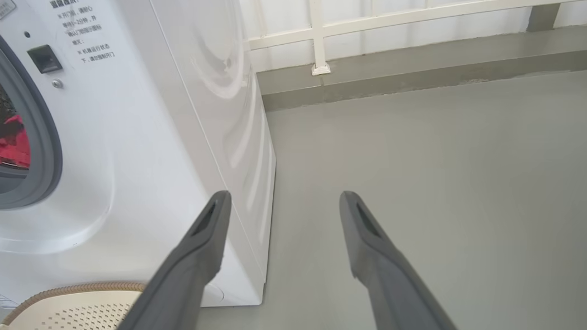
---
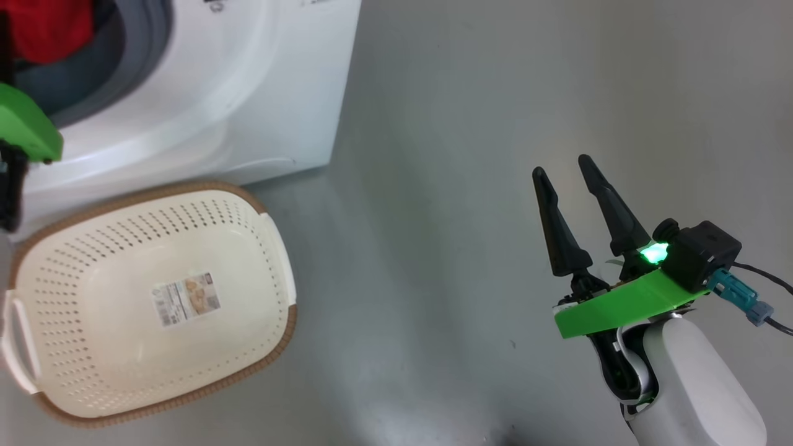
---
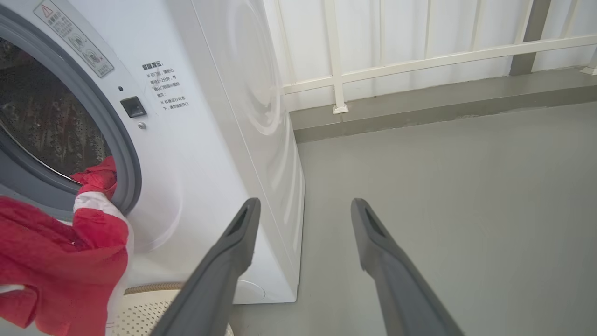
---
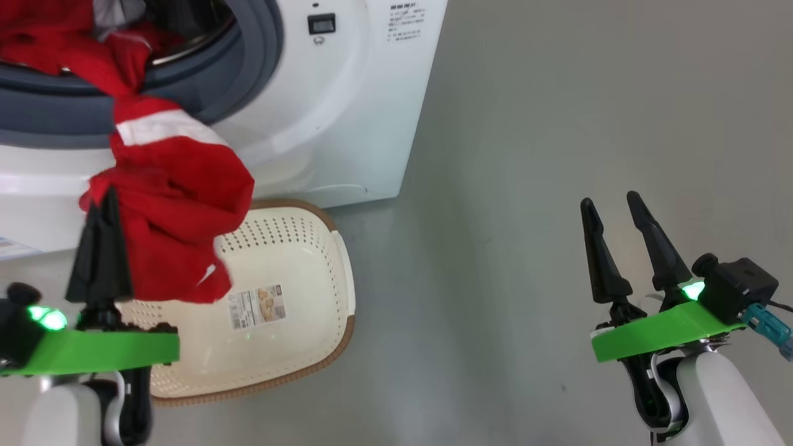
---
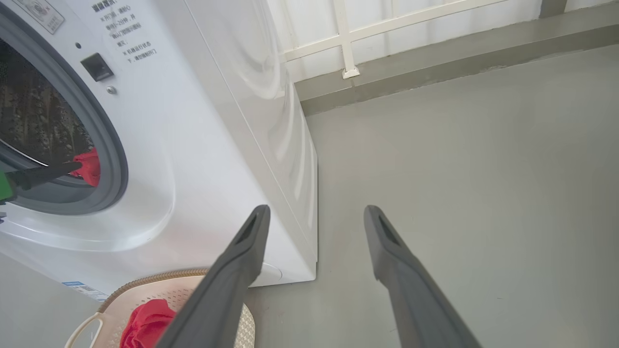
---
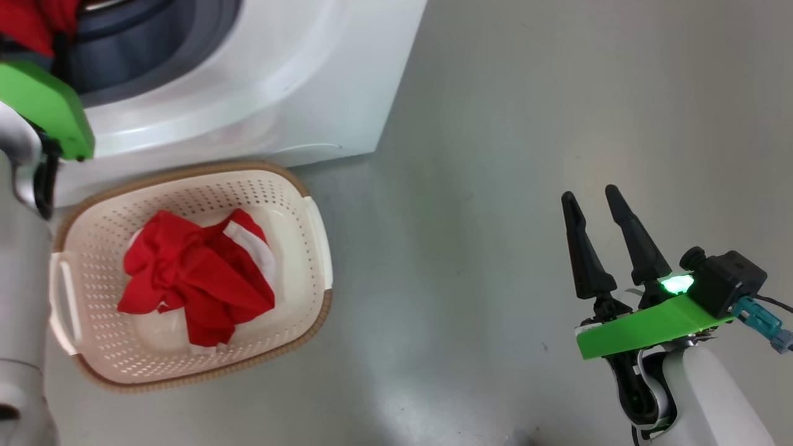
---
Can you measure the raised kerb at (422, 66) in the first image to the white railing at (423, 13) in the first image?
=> 0.197 metres
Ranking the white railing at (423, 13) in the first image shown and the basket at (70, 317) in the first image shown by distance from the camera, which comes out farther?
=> the white railing
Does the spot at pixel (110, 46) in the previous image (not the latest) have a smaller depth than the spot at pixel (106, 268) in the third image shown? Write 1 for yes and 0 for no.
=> 1
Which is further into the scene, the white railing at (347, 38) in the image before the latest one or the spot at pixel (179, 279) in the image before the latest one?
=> the white railing at (347, 38) in the image before the latest one
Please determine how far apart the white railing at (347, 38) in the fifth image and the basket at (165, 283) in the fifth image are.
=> 1.082 metres
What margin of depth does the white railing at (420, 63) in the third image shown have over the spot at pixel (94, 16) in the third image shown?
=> 0.832 metres
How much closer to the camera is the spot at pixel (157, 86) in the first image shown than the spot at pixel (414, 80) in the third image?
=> 0.908 metres
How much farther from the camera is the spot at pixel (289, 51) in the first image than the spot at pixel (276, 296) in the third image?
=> 0.722 metres
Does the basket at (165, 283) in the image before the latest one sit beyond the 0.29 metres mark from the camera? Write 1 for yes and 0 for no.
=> 1
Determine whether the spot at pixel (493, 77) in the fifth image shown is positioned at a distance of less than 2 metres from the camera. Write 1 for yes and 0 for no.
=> 1
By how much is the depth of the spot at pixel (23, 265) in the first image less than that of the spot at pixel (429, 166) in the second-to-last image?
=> 0.245 metres
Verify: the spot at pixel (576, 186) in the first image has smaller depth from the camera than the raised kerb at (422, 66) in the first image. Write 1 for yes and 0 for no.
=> 1
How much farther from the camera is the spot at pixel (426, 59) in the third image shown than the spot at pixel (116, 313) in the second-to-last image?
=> 0.556 metres
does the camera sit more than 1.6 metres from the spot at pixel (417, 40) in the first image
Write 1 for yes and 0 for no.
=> 0
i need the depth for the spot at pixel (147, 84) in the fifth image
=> 0.212 metres
